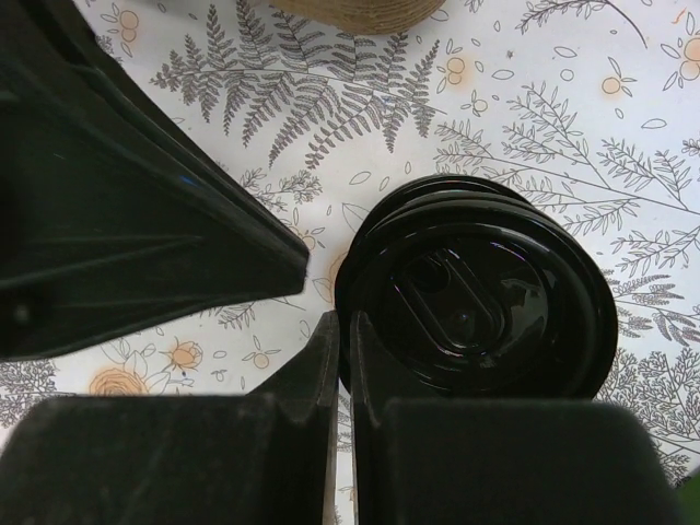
### What depth does the camera see the point at (x=454, y=105) at? Use a full sentence.
The range from the camera to the point at (x=454, y=105) is 22.5 centimetres.

### What depth does the camera see the point at (x=377, y=306) at? Use a full sentence.
The range from the camera to the point at (x=377, y=306) is 15.2 centimetres.

### What depth does the camera see the point at (x=383, y=397) at? Use a full sentence.
The range from the camera to the point at (x=383, y=397) is 7.7 centimetres.

### What depth does the camera see the point at (x=319, y=123) at? Use a full sentence.
The range from the camera to the point at (x=319, y=123) is 23.3 centimetres.

